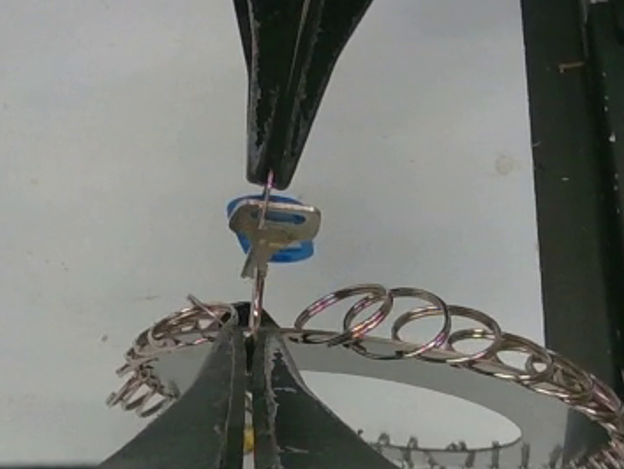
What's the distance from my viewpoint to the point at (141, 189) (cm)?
Somewhere near 44.4 centimeters.

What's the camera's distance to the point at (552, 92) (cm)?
Somewhere near 43.4 centimeters.

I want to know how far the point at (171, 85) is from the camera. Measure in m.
The depth is 0.478 meters.

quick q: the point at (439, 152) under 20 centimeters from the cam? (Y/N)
N

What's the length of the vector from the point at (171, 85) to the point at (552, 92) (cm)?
Straight line: 24.8 centimeters.

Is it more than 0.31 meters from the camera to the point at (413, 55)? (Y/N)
Y

